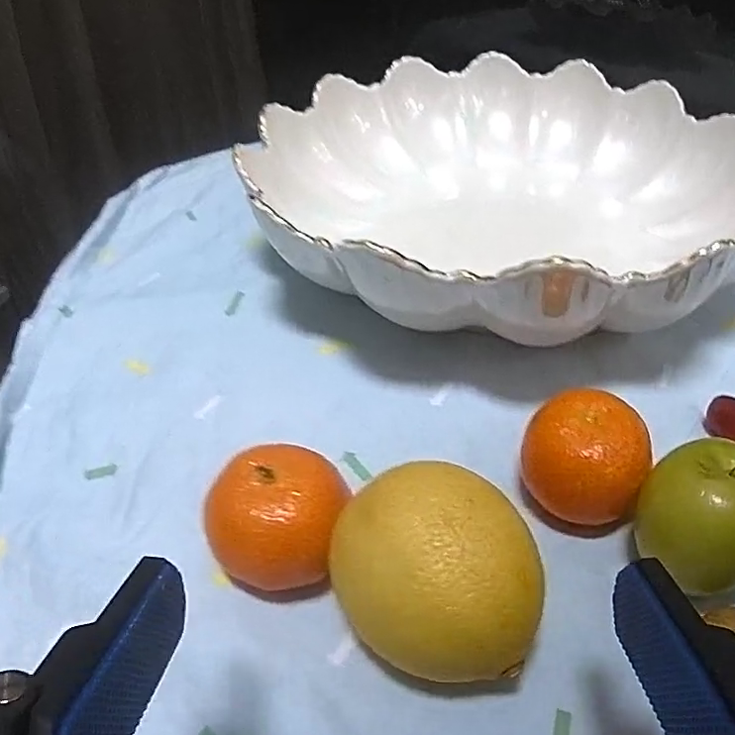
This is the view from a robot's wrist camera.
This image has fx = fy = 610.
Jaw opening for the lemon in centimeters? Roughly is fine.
5 cm.
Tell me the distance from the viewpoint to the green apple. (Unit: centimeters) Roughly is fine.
15 cm.
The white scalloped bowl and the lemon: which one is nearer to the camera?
The lemon.
